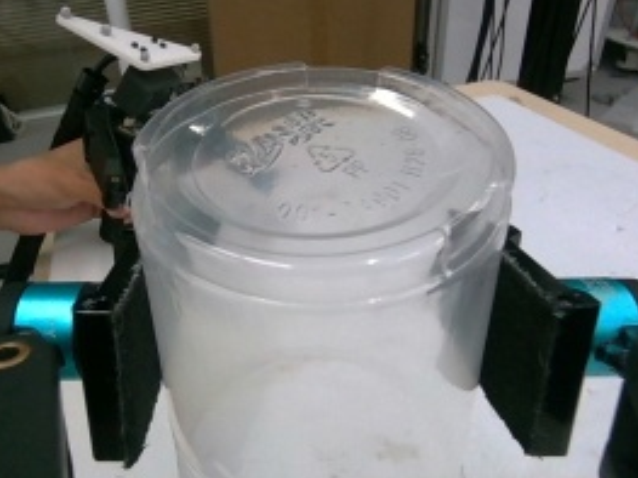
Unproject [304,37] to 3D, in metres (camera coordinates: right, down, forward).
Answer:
(-0.055, -0.718, 1.866)

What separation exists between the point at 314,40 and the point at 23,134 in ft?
4.56

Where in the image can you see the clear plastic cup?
[323, 299]

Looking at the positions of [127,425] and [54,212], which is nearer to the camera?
[127,425]

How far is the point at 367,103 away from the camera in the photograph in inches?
3.59

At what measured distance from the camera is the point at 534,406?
0.278 feet

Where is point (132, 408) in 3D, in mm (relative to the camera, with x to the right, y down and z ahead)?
(-29, 26, 79)

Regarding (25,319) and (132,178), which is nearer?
(25,319)

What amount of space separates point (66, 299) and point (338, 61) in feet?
6.53

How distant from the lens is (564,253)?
0.39m

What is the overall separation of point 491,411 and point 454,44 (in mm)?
1963

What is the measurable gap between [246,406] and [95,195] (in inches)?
12.54

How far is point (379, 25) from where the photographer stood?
1.92 meters

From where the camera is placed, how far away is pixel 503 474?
0.25 m

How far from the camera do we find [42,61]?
220.2 centimetres

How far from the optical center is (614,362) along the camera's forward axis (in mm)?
83

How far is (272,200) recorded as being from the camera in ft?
0.24

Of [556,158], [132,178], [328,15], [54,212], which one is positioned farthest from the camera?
[328,15]
